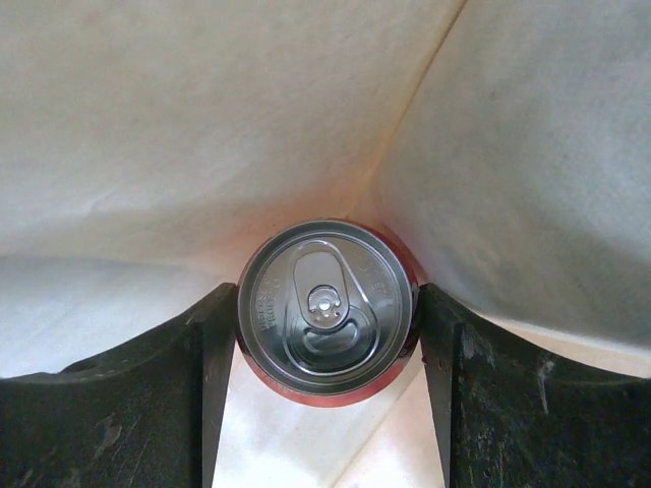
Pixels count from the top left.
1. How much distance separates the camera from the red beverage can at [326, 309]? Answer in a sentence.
It's about 122 mm away.
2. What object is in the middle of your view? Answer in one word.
Can
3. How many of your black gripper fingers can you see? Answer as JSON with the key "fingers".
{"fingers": 2}
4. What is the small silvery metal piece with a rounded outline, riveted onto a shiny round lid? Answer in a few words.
A pull tab
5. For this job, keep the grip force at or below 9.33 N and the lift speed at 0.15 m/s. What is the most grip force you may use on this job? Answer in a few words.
9.33 N
